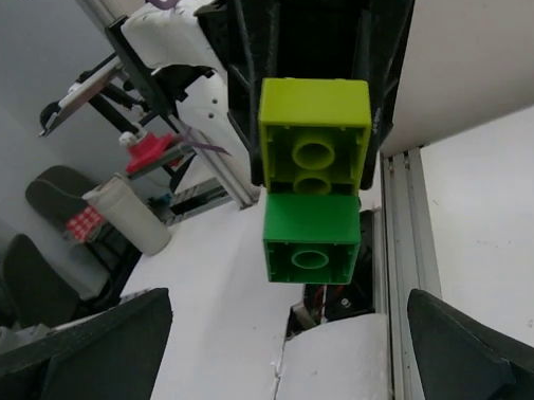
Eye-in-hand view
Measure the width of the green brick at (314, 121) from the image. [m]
approximately 0.032 meters
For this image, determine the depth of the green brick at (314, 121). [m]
approximately 0.118 meters
